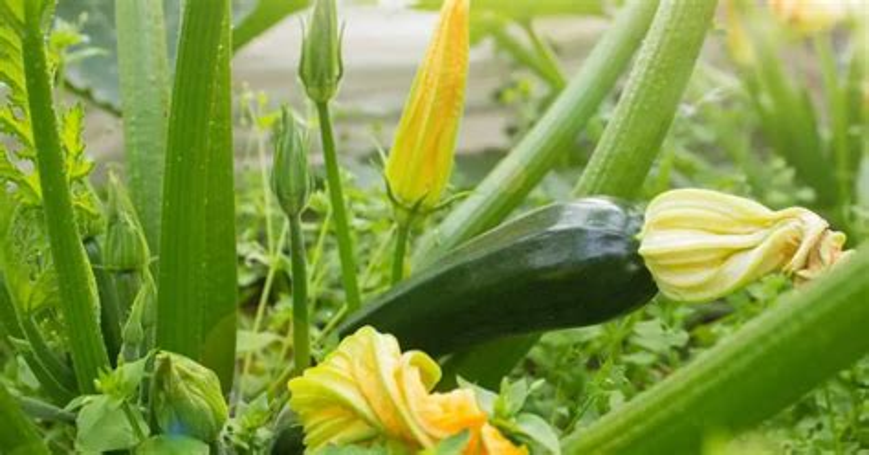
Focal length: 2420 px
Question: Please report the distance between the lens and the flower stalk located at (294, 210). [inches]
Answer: 47.0

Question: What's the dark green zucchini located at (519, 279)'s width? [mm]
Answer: 55

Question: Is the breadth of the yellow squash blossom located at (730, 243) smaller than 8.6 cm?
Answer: yes

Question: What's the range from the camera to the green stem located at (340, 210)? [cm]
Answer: 125.2

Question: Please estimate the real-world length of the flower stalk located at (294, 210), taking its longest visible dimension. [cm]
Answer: 12.8

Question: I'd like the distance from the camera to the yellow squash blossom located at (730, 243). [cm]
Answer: 109.5

